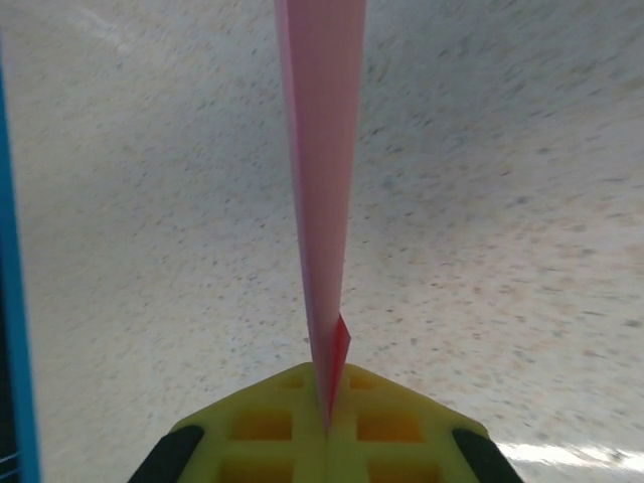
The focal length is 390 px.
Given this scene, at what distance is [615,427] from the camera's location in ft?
0.593

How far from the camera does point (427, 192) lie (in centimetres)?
22.3

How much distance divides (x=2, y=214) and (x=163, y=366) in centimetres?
33.5

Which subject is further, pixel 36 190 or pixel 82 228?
pixel 36 190

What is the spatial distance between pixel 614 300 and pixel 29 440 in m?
0.602

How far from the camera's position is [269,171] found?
0.278 metres

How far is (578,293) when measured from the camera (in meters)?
0.188

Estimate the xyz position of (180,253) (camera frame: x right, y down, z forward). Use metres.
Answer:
(-0.117, 0.010, 0.323)

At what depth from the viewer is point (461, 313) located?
0.703 feet

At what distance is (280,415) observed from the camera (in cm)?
7.0

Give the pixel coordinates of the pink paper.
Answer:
[322, 181]

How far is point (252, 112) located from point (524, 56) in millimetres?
178

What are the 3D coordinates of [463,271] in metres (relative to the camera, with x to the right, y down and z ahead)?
(0.077, 0.017, 0.214)

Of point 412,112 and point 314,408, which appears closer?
point 314,408

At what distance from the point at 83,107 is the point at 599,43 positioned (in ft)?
1.412

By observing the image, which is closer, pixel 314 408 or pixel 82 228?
pixel 314 408

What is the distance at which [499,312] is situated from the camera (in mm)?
205

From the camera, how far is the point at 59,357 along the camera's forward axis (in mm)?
419
